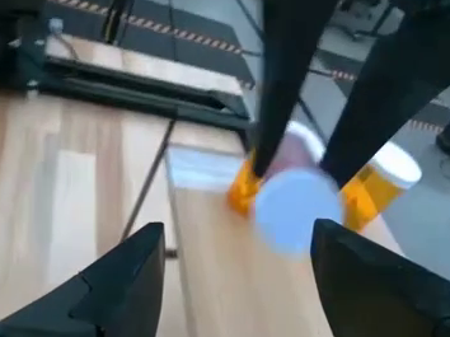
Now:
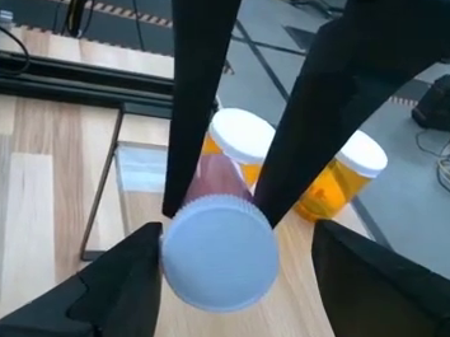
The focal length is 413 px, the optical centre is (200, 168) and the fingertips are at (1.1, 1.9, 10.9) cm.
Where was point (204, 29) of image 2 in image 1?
[296, 39]
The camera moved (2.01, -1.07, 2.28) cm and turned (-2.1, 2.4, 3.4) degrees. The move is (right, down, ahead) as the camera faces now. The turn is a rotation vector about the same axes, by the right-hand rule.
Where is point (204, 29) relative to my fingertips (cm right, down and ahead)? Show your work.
In image 1: (296, 39)
Lens distortion: small
With the camera's turn undone = (296, 39) rotated by (2.1, -2.4, -3.4) degrees = (271, 18)
Shift in x = 271 - 204 = 67 px
Pixels from centre = 271 - 200 = 71 px
Depth = (focal length · move right - pixels from centre · move ahead) / shift = (413 · 2.01 - 71 · 2.28) / 67 = (830.13 - 161.88) / 67 = 668.25 / 67 = 10.0 cm
Right of the camera = (x - centre x) · depth / focal length = (204 - 200) · 10.0 / 413 = 0.1 cm
Down from the camera = (y - centre y) · depth / focal length = (29 - 168) · 10.0 / 413 = -3.4 cm
From the fingertips = (right, down, depth) - fingertips = (0.1, -3.4, 10.0) - (1.1, 1.9, 10.9) = (-1.0, -5.3, -0.9) cm
Between the fingers? no
